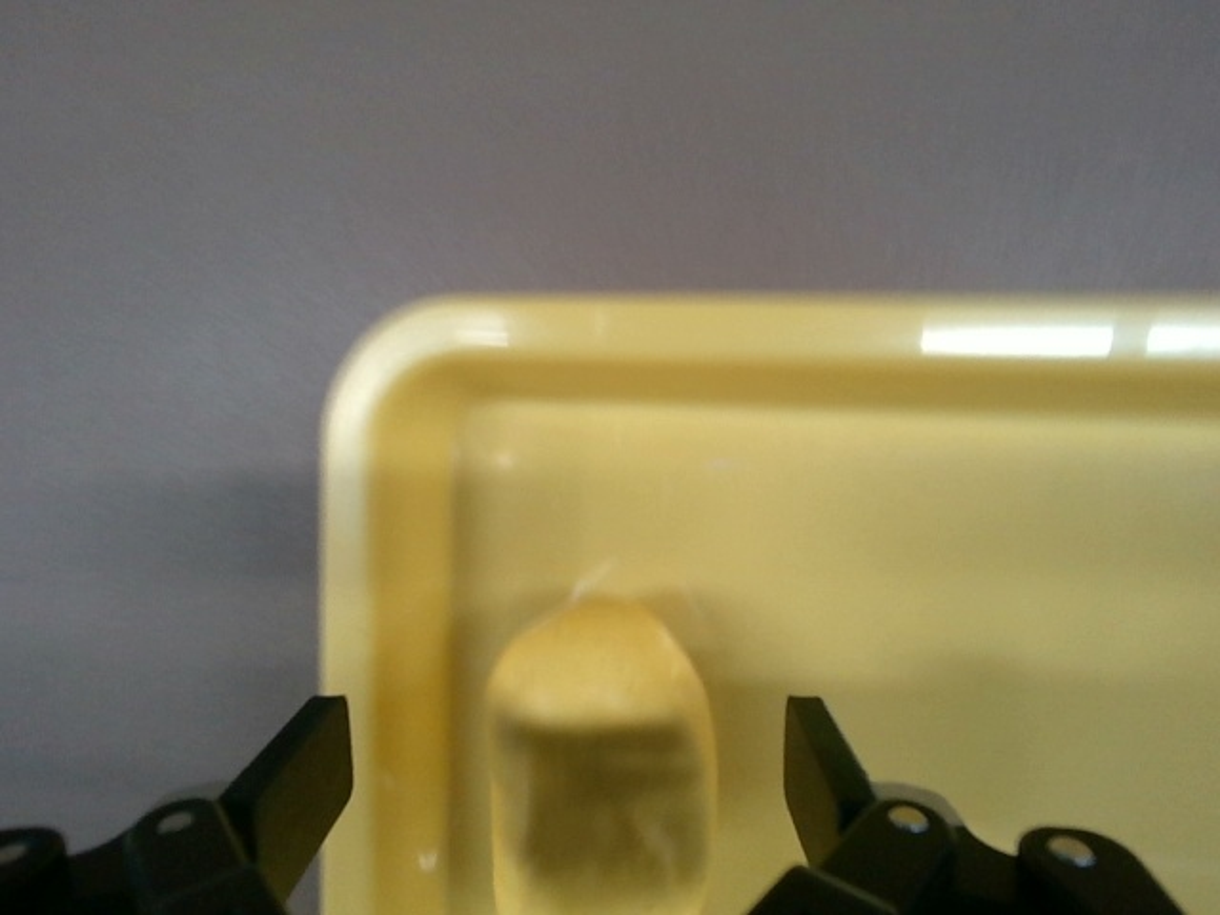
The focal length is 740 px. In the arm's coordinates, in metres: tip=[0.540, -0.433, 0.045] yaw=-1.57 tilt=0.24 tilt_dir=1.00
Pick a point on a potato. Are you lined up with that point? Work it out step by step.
Potato: at (599, 753)
Spot straight below the gripper: (589, 719)
Error right in the image ≈ 0.001 m
Error up in the image ≈ -0.010 m
Image right, in the arm's axes = (cos(yaw), sin(yaw)) = (cos(-1.57), sin(-1.57)) = (0.001, -1.000)
Image up, in the arm's axes = (-sin(yaw), cos(yaw)) = (1.000, 0.001)
Move = error right × image right + error up × image up = 0.001 × (0.001, -1.000) + (-0.010) × (1.000, 0.001) = (-0.010, -0.001) m
Target = tip + move = (0.540, -0.433) + (-0.010, -0.001) = (0.530, -0.434) m
Length of the move = √((-0.010)² + (-0.001)²) = 0.010 m
Lined up (within 0.02 m)? 0.010 < 0.02, so yes
